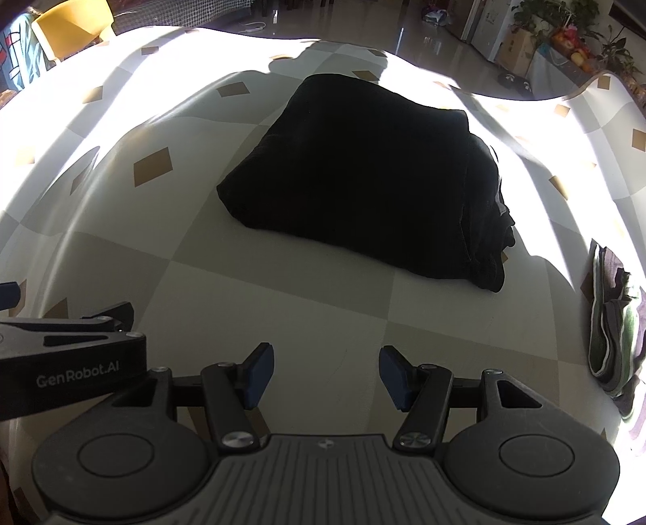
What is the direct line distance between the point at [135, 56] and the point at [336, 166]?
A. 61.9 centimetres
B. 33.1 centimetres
A.
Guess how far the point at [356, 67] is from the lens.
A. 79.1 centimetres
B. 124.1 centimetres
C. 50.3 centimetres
C.
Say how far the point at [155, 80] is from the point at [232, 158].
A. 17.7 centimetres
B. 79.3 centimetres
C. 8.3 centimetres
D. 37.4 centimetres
D.
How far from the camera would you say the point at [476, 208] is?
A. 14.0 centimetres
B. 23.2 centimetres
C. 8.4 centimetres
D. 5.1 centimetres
B.
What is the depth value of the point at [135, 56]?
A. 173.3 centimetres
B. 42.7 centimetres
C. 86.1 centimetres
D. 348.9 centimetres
B.
